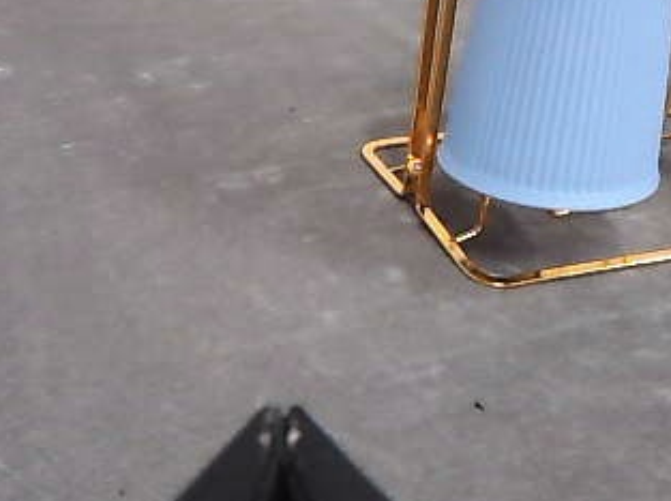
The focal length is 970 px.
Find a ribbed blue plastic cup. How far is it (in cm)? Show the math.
Position in the image: (560, 80)
Opposite edges: (472, 27), (669, 44)
Size in pixels = √((669 − 472)² + (44 − 27)²) = 198 px
Physical size ≈ 6.5 cm
Depth = focal length × physical size ÷ size in pixels = 970 × 6.5 ÷ 198 = 31.8 cm
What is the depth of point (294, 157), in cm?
46.1
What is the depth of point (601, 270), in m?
0.385
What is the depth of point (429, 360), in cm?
33.3
